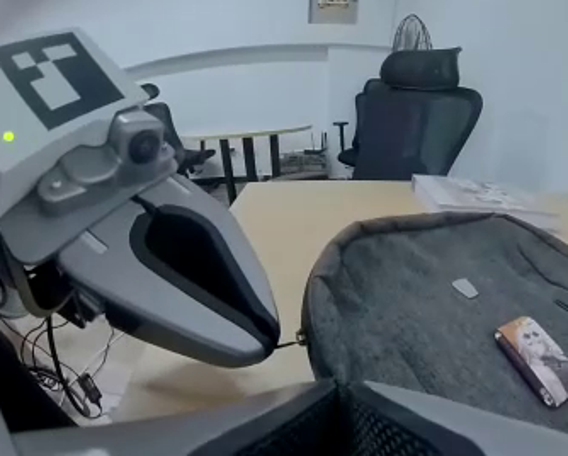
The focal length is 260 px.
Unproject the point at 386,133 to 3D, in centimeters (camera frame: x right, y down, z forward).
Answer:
(38.6, -37.8, 92.8)

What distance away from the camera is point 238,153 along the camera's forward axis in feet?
8.651

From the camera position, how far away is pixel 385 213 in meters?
0.417

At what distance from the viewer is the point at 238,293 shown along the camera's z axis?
0.442 feet

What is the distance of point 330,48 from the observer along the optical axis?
7.034ft

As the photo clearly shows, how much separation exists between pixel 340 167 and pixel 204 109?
1511 millimetres

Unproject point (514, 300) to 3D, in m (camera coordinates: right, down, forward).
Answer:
(0.190, 0.058, 0.155)

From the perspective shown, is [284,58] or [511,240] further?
[284,58]

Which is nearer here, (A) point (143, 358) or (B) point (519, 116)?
(A) point (143, 358)

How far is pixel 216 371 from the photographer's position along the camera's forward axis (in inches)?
7.55

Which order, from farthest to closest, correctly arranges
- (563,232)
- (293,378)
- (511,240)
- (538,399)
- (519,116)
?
(519,116), (563,232), (511,240), (293,378), (538,399)

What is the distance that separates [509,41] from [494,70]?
0.159 meters

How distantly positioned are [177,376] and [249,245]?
0.428 ft

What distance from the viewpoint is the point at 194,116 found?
8.645 feet

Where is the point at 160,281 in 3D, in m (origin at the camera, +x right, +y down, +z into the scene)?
(-0.056, 0.023, 0.113)

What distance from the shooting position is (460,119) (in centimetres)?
66.7

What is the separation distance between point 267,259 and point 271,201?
0.199m

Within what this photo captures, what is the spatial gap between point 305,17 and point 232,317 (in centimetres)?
272.9

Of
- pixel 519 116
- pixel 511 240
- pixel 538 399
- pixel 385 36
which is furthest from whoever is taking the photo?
pixel 385 36

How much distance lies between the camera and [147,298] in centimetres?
10.6

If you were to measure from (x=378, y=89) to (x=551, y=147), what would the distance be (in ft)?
2.300

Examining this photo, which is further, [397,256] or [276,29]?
[276,29]

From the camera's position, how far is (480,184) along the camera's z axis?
17.14 inches
